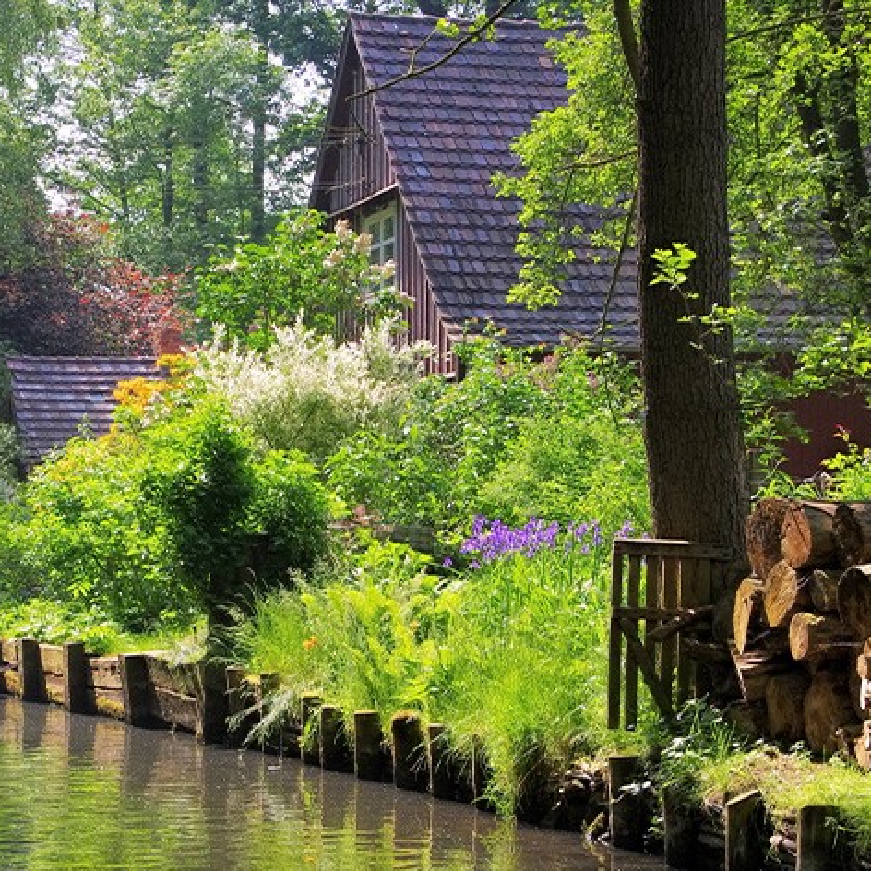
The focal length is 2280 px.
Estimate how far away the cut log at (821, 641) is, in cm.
1149.2
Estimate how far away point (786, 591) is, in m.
11.832
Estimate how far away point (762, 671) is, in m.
12.203
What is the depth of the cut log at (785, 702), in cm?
1204.7
